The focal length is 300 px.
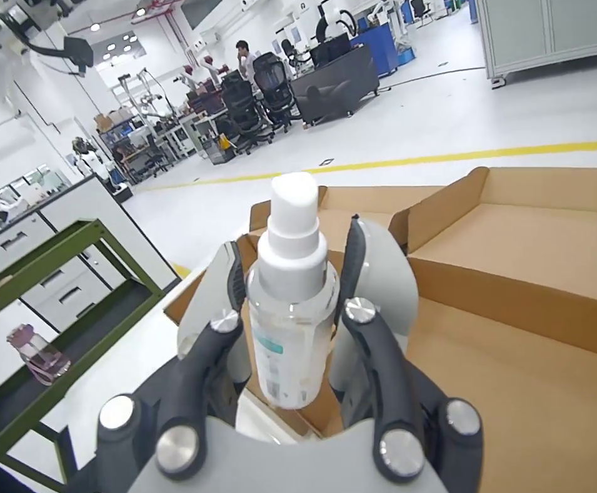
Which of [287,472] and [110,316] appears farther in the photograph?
[110,316]

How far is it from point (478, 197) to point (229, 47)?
6652 mm

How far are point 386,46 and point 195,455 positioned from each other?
155.58 inches

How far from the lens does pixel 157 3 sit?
559.4cm

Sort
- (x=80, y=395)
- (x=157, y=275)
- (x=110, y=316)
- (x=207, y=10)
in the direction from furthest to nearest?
(x=207, y=10)
(x=157, y=275)
(x=110, y=316)
(x=80, y=395)

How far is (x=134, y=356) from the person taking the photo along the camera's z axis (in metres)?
0.562

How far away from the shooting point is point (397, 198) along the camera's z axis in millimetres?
558

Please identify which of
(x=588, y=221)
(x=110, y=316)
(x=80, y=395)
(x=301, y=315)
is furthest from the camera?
(x=110, y=316)

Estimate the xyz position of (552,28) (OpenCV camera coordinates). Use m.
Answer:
(1.369, -1.176, 1.450)

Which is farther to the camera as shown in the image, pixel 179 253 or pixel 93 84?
pixel 93 84

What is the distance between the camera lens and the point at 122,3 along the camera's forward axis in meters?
5.268

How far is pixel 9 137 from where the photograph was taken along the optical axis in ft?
15.810

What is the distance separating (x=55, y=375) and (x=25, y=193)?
530.5 centimetres

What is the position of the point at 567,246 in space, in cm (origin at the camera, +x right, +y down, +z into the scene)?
(27.2, 0.0, 28.5)

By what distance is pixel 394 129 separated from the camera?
2173 millimetres

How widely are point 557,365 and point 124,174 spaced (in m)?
6.243

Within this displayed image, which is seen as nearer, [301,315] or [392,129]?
[301,315]

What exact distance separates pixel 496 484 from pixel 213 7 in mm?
7423

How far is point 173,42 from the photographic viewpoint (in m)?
5.899

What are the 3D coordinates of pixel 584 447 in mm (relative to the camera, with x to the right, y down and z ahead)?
(215, 151, 202)

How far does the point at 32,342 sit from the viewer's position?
0.950 metres

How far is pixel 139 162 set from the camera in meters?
5.369

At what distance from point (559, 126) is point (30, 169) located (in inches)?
275.31
